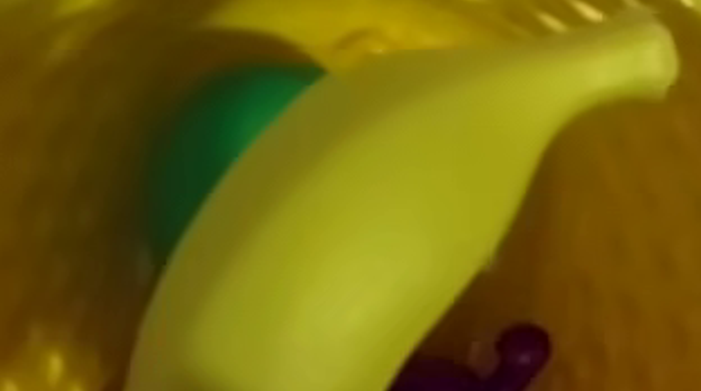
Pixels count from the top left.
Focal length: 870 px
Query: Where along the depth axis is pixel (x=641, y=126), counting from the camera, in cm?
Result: 20.9 centimeters
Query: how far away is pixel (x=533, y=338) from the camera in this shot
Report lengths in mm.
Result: 249 millimeters
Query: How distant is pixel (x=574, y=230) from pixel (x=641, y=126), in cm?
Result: 4.1 centimeters
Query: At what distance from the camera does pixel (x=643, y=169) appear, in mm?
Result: 211 millimeters
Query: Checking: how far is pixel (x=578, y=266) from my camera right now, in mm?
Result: 238 millimeters
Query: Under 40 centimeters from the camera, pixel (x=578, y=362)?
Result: Yes
